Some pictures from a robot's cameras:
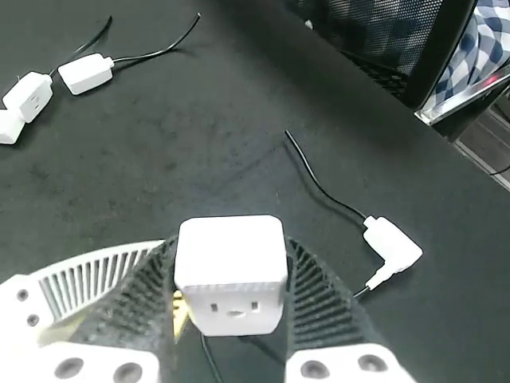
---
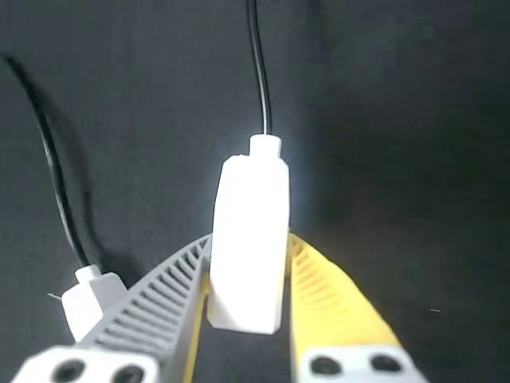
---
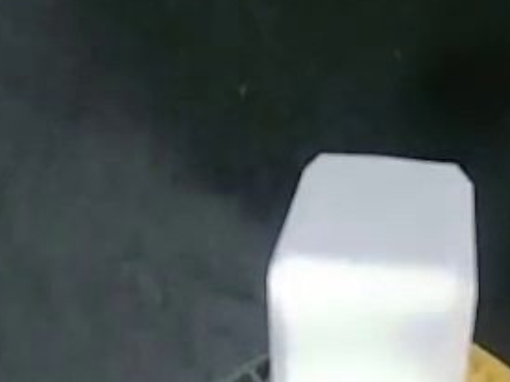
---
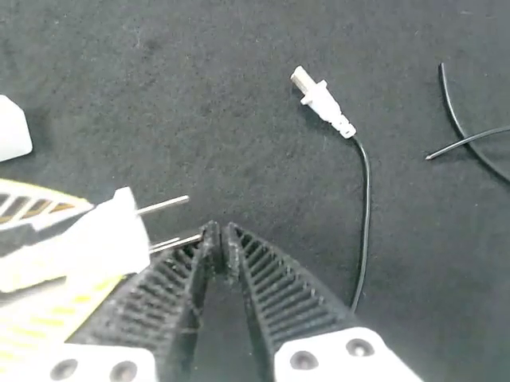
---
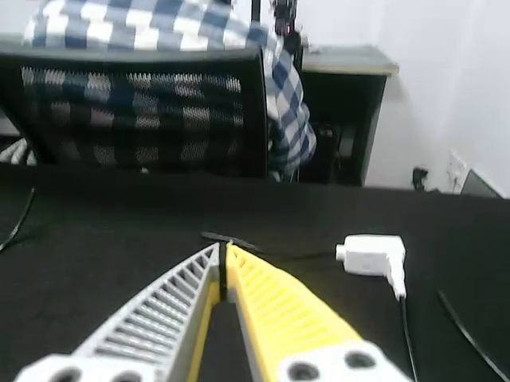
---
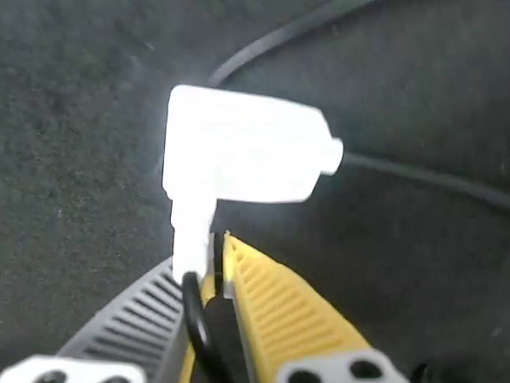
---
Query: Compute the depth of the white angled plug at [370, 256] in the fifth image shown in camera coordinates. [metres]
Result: Close to 0.310 metres.
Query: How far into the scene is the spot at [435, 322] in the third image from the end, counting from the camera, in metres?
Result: It's about 0.210 metres away.
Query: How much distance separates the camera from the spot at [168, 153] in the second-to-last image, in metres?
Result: 0.558 metres.
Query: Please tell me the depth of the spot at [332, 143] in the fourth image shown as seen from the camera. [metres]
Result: Maybe 0.232 metres.
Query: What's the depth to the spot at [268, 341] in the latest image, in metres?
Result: The camera is 0.090 metres from the spot at [268, 341] in the latest image.
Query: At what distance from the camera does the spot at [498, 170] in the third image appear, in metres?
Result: Maybe 0.130 metres.
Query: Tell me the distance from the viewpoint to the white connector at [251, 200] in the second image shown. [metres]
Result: The white connector at [251, 200] in the second image shown sits about 0.105 metres away.
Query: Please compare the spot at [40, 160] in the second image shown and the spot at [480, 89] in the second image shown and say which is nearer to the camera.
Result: The spot at [480, 89] in the second image shown is closer.
